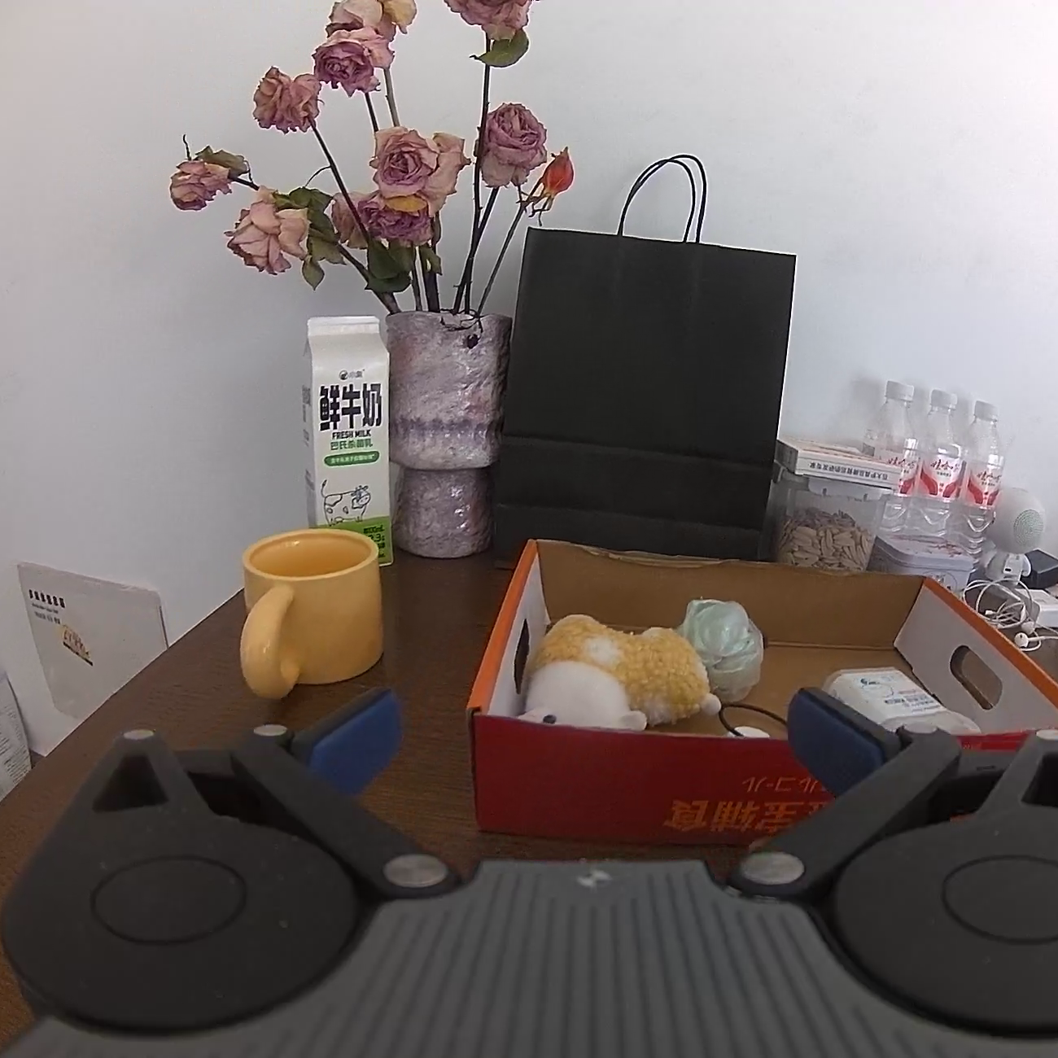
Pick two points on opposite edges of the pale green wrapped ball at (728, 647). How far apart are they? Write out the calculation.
True span ≈ 6.7 cm
Edges: (701, 600), (751, 687)
Span in the image = √((751 - 701)² + (687 - 600)²) = 100 px
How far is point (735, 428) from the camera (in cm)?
54.3
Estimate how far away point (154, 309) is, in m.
0.623
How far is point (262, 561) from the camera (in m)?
0.372
